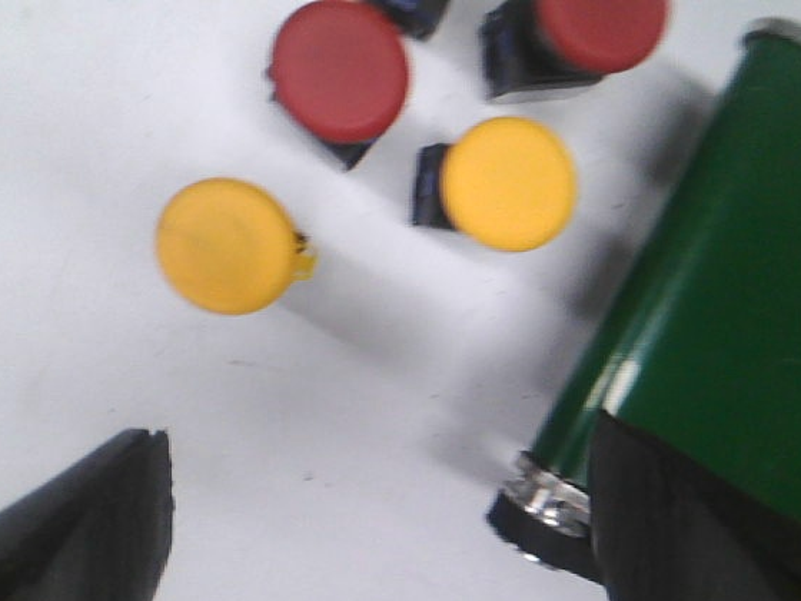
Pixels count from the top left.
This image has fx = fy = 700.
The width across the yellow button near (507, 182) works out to 3.8 cm.
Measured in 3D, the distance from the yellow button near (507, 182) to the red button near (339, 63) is 5.6 cm.
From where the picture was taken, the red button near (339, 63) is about 18.8 cm away.
